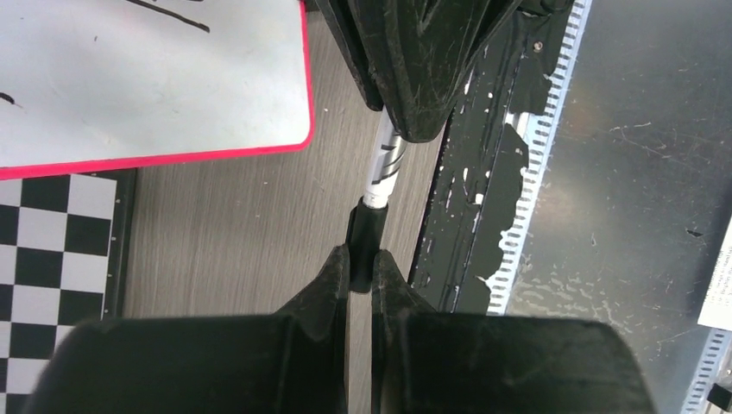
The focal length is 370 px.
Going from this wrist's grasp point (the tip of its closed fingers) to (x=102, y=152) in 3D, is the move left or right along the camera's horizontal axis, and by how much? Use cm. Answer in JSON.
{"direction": "left", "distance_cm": 13.9}

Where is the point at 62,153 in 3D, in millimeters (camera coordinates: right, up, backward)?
(-151, 28, -183)

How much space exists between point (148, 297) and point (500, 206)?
1.276ft

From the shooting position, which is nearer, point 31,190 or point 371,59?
point 371,59

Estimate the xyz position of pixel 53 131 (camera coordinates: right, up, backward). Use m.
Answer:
(-0.152, 0.038, -0.180)

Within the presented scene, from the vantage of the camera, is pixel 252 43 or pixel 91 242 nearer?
pixel 252 43

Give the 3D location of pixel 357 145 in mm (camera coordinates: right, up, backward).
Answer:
(-8, 67, -388)

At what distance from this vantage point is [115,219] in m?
0.335

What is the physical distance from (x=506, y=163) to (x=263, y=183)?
0.267m

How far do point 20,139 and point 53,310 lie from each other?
0.245 m

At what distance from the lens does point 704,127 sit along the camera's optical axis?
0.469 metres

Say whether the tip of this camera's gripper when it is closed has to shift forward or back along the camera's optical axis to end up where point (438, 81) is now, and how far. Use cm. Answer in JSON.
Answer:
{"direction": "back", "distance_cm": 5.3}

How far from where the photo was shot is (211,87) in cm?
25.4

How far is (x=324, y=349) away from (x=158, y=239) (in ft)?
1.238

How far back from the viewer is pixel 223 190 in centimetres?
36.8

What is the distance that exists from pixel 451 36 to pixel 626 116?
0.465 meters

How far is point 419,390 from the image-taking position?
3.0 centimetres

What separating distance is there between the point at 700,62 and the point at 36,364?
2.601ft

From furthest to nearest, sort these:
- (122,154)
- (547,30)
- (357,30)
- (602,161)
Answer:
(602,161) → (547,30) → (122,154) → (357,30)

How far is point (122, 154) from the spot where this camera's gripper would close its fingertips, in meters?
0.153

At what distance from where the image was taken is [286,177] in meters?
0.379

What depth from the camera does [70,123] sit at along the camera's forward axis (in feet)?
0.609

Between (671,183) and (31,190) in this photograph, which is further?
(671,183)

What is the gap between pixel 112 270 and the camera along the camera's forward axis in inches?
13.49

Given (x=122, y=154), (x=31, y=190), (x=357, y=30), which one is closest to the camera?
(x=357, y=30)

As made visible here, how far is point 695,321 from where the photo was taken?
0.525 m

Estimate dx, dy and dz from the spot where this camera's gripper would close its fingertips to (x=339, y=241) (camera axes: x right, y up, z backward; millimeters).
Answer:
(-26, -16, -253)
